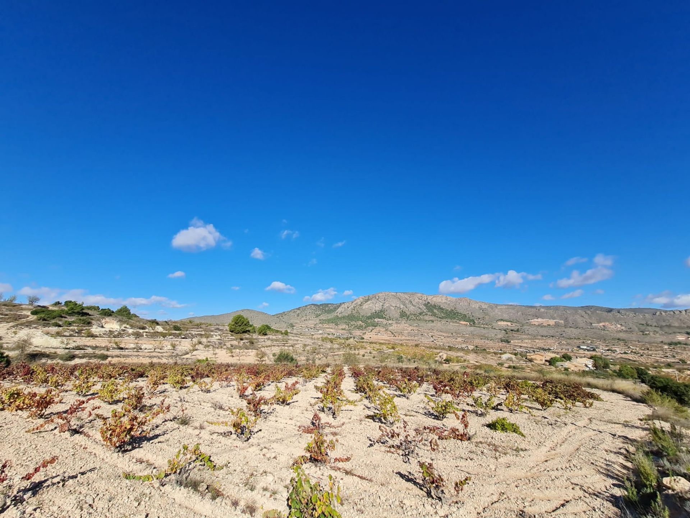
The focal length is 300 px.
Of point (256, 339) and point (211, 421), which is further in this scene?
point (256, 339)

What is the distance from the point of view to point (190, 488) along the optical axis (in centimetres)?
542

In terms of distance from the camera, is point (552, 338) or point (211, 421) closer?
point (211, 421)

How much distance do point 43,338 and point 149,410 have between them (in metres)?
24.3

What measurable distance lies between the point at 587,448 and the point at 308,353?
85.7ft

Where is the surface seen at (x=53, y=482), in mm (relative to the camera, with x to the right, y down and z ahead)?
(-5197, 3969, 5344)

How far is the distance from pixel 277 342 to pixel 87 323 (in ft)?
75.2

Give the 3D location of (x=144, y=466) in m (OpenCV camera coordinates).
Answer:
(-4.15, 4.30, 6.23)

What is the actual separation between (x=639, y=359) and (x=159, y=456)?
5753cm

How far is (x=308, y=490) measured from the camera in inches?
197

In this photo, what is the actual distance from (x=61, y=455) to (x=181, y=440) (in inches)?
91.3

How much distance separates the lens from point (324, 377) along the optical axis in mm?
18359

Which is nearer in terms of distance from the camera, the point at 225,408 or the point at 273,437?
the point at 273,437

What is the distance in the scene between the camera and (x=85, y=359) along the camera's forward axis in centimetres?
2136

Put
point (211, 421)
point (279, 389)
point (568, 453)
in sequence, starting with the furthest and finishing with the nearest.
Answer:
point (279, 389)
point (211, 421)
point (568, 453)

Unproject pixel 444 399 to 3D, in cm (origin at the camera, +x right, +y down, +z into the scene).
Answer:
(455, 643, 1380)

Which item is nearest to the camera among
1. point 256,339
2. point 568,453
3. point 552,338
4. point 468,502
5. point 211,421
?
point 468,502

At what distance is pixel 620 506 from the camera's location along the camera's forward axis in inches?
204

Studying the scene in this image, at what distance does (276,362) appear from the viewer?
2434 cm

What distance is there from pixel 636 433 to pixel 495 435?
181 inches

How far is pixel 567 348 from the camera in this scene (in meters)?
54.5

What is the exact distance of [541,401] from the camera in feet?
40.4

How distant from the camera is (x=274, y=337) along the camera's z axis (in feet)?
152
